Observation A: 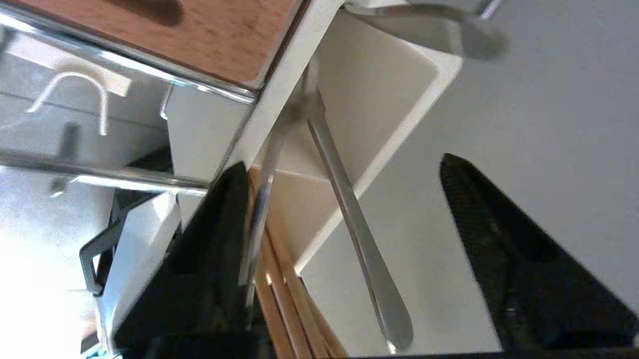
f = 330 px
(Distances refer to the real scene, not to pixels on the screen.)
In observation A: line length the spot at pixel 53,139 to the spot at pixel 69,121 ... 5.5 centimeters
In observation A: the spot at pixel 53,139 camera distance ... 66.7 centimeters
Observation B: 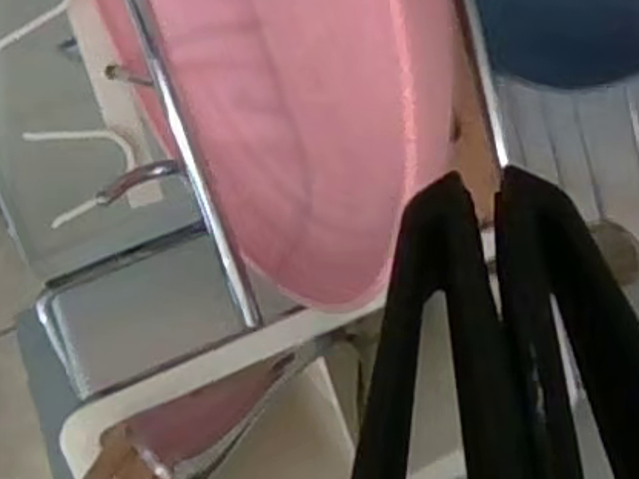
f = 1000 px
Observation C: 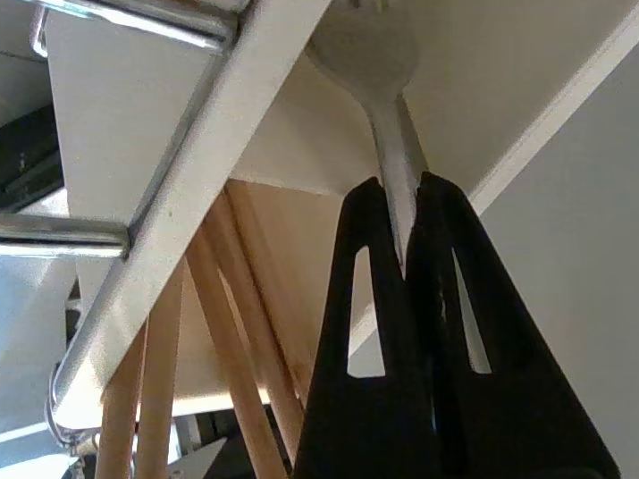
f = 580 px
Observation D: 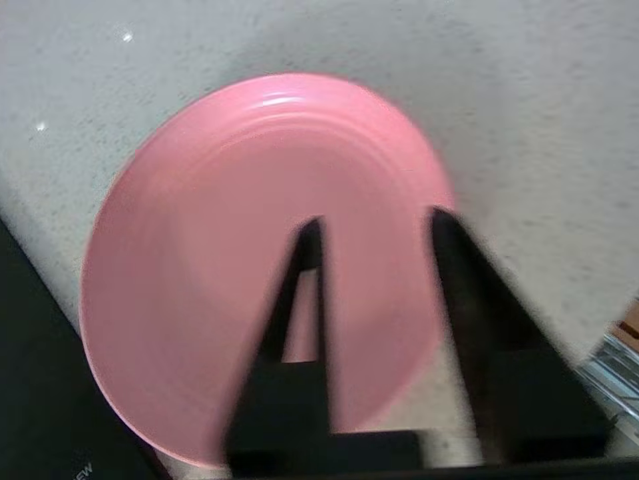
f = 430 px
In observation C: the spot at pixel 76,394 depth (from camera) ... 14.4 centimeters
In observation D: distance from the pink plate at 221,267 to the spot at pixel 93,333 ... 6.9 centimeters
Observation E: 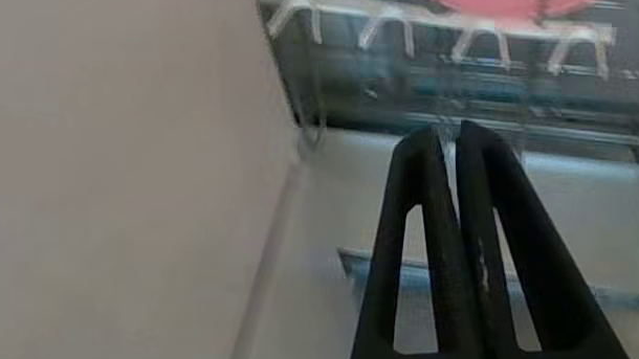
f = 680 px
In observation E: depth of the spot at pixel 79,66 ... 26.5 centimeters
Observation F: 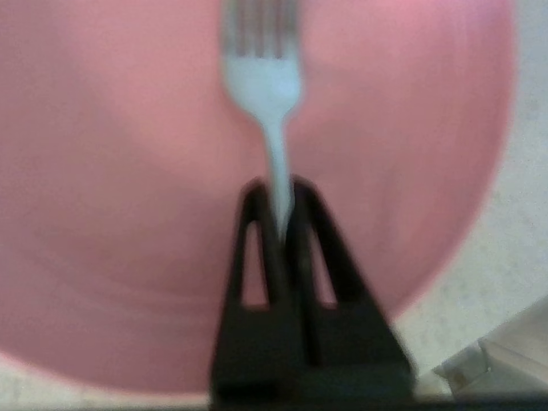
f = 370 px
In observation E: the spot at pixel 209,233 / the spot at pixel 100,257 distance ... 10.0 centimeters
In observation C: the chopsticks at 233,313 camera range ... 17.3 centimeters
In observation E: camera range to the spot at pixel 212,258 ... 39.2 centimeters
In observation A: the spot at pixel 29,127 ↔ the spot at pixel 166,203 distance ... 33.8 centimeters
